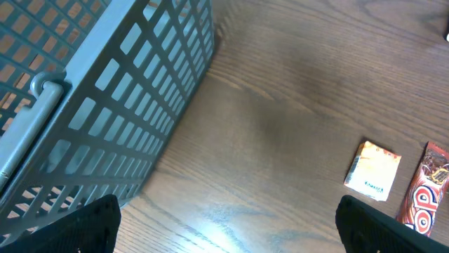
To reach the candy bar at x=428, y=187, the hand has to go right.
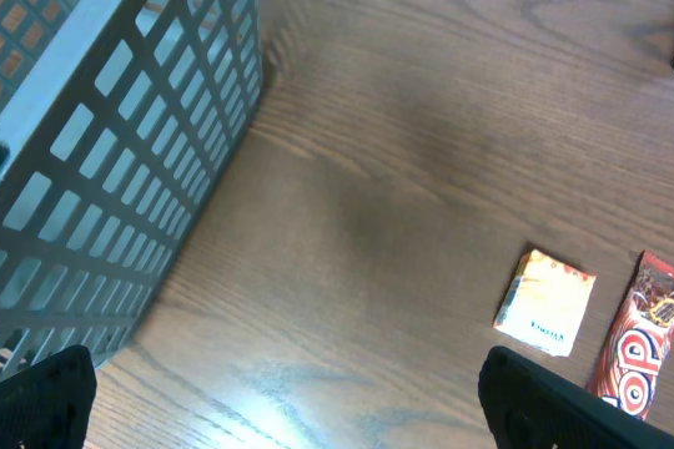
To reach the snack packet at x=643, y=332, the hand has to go right.
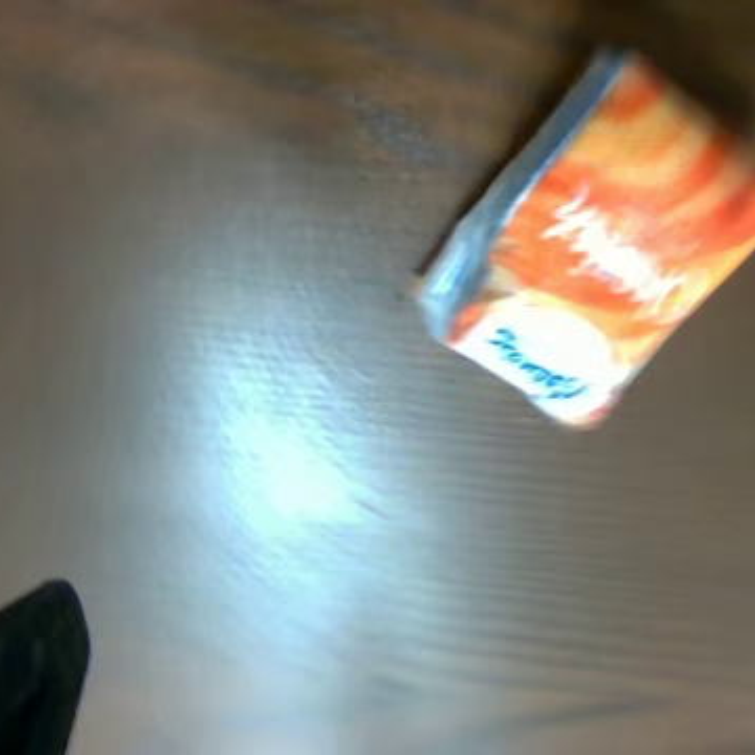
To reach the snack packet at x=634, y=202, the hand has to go right.
